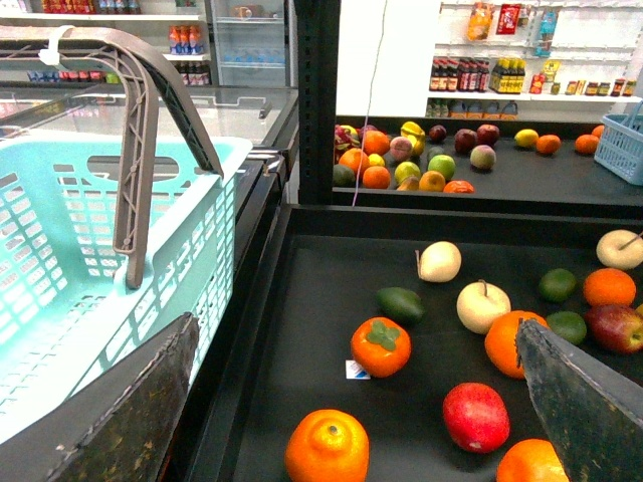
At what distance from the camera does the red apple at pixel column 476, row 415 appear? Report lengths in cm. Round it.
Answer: Approx. 47 centimetres
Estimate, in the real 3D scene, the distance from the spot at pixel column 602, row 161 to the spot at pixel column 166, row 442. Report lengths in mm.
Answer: Approx. 1699 millimetres
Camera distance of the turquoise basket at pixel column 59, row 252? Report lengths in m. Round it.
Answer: Approx. 0.48 metres
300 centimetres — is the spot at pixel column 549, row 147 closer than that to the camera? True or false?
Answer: True
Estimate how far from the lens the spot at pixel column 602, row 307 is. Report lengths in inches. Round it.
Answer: Approx. 26 inches
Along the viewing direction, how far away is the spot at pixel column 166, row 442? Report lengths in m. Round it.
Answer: Approx. 0.09 metres
